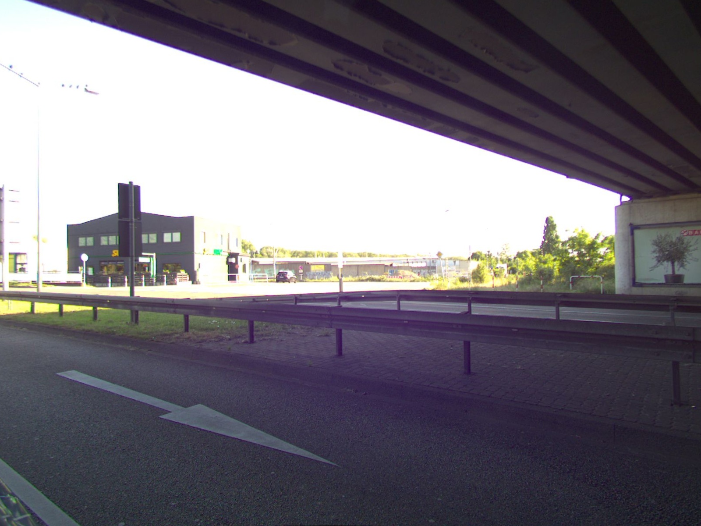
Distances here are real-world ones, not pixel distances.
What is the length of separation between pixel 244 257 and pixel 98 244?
55.7ft

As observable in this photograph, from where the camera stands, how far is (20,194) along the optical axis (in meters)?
21.1

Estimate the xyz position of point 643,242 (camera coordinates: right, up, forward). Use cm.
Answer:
(1391, 97, 2139)

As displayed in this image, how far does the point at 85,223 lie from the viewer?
5092 cm

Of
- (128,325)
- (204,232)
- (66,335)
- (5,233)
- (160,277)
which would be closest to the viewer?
(66,335)

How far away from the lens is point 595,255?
1932 inches

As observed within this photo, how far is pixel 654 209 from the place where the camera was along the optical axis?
2117 centimetres

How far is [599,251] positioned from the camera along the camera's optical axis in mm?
50738

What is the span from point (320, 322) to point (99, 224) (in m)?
53.4

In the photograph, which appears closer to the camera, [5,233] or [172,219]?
[5,233]

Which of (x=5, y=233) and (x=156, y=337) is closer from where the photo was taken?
(x=156, y=337)

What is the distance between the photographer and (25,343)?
359 inches

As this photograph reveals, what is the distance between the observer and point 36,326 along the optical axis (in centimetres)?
1088

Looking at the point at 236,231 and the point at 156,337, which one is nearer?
the point at 156,337

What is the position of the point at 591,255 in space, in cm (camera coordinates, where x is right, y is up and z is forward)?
(2678, 77, 4988)

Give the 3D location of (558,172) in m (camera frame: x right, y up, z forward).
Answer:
(7.79, 3.32, 16.77)

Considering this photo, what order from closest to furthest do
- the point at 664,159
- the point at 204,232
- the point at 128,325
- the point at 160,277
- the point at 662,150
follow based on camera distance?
the point at 128,325
the point at 662,150
the point at 664,159
the point at 160,277
the point at 204,232

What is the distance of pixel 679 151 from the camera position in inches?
629

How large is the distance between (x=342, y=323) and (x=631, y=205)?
21.1 m

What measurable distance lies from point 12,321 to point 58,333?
322 cm

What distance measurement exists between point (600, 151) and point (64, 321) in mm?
16487

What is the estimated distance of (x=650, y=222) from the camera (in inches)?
837

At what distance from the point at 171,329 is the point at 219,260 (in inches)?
1745
